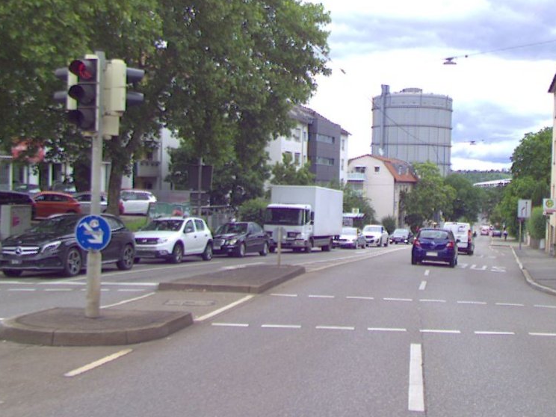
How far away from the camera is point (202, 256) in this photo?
26.6m

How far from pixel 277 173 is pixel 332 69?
1490 inches

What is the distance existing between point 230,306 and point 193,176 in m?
29.4

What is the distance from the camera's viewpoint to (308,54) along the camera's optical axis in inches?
1298

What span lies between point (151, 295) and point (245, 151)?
80.3 feet

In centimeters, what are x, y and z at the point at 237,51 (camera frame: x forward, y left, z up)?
(3081, 162, 625)

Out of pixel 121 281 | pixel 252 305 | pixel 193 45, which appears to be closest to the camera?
pixel 252 305

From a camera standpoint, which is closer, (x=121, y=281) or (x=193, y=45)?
(x=121, y=281)

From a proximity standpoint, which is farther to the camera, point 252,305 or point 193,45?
point 193,45

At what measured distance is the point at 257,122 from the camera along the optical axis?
109 feet

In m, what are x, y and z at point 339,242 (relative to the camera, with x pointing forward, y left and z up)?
(47.38, -4.04, -2.07)

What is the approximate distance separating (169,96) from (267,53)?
253 inches

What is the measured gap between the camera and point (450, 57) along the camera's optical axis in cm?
2674

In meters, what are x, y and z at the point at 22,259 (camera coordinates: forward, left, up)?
(17.34, 5.80, -1.13)

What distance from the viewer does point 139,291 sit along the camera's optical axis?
544 inches

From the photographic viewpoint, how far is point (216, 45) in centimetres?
2858

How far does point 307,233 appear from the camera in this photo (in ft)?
124

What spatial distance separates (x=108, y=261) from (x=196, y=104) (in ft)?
59.6

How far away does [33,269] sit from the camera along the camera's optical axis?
682 inches

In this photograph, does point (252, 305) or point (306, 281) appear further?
point (306, 281)

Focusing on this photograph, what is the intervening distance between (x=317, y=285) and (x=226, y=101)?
1815cm

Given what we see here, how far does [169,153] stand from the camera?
6112cm

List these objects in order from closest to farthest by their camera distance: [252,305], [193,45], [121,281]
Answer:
[252,305], [121,281], [193,45]
